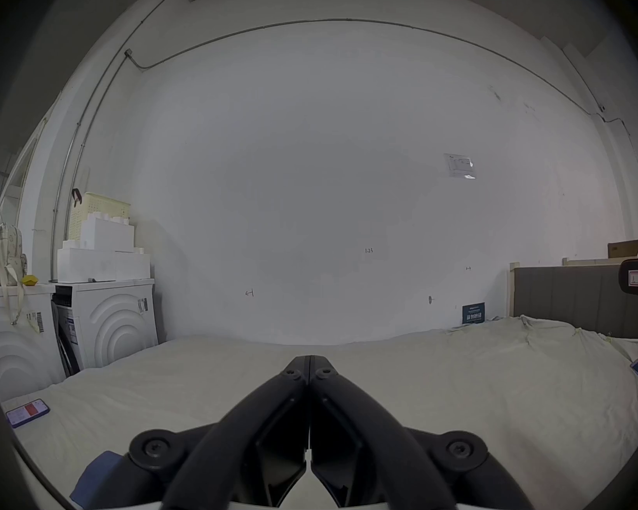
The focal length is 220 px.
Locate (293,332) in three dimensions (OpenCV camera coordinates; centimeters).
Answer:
(-13.4, 41.1, 110.8)

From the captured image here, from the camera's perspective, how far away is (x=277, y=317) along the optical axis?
1.12 metres

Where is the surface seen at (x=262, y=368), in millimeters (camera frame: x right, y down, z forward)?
(-208, 423, 731)

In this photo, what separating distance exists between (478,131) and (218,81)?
6.496 feet

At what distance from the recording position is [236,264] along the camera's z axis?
1149 mm

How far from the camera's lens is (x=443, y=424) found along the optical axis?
0.34 metres

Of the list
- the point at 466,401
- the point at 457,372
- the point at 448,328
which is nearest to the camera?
the point at 466,401

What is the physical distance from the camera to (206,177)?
119.5 cm

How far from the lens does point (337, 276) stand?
112.3 centimetres

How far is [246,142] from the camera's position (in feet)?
3.93

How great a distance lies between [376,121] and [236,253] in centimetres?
115.1

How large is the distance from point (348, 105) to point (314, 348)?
4.695 ft

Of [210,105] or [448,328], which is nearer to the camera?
[448,328]

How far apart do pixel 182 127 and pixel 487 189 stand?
2150 millimetres

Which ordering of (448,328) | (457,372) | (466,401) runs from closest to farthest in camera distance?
1. (466,401)
2. (457,372)
3. (448,328)

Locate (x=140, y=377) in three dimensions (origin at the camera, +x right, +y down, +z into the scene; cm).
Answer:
(-60.0, 41.4, 50.3)

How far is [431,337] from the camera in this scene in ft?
3.07

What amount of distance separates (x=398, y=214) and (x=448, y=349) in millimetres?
725

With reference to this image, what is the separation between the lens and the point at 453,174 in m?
1.15

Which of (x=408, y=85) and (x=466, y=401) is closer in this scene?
(x=466, y=401)

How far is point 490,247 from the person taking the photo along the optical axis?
43.59 inches

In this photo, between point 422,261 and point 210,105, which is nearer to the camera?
point 422,261

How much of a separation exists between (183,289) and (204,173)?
73.0 centimetres
